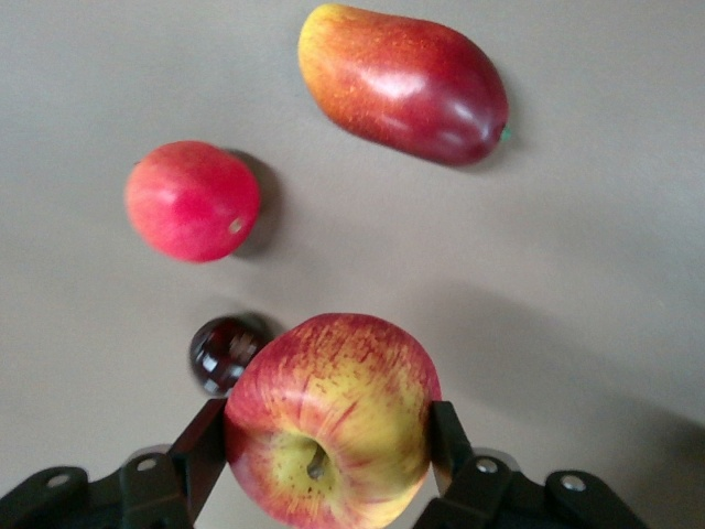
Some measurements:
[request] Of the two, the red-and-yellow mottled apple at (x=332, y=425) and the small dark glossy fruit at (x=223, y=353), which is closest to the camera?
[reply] The red-and-yellow mottled apple
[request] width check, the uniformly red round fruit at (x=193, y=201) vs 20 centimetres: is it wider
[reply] No
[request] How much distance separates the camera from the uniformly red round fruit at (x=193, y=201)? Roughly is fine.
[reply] 24 centimetres
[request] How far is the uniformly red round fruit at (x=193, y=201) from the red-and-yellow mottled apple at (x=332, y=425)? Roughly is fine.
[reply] 17 centimetres
